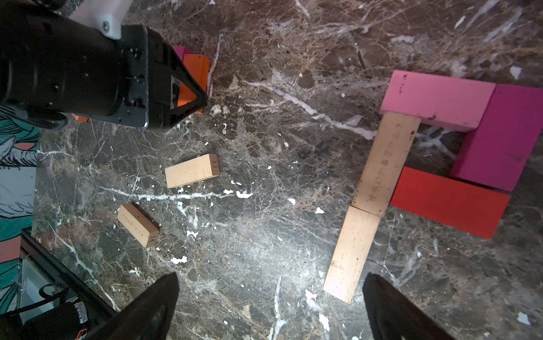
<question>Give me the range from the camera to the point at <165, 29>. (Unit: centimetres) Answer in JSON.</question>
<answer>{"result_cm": 27}</answer>
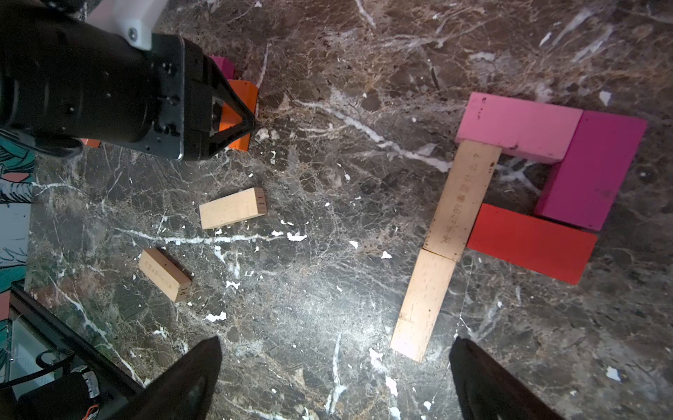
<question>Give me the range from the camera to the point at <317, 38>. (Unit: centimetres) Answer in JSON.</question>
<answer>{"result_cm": 21}</answer>
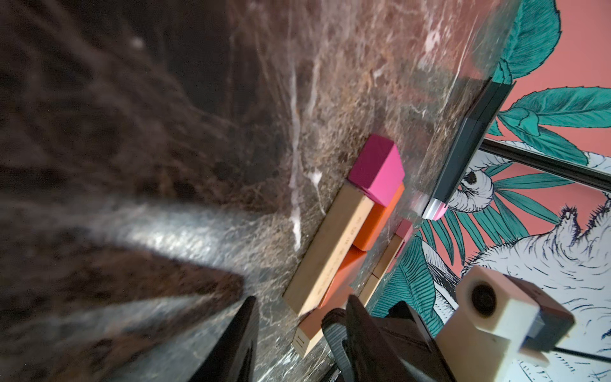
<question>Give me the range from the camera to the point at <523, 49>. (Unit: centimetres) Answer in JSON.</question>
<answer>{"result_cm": 41}</answer>
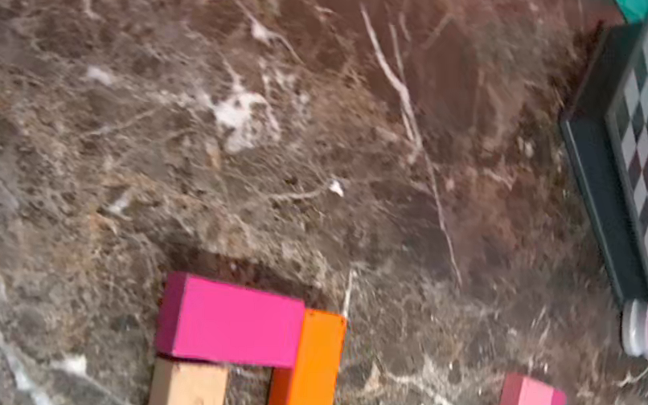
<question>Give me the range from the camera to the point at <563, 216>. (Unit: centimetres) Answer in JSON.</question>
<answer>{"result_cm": 47}</answer>
